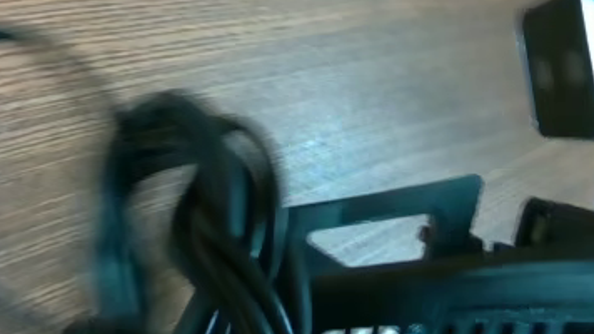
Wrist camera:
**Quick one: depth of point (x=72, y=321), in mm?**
221mm.

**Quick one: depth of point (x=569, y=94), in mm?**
153mm.

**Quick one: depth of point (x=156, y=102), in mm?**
247mm.

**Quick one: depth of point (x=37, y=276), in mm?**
215mm.

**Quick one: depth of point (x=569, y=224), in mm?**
142mm.

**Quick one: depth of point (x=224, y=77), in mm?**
273mm.

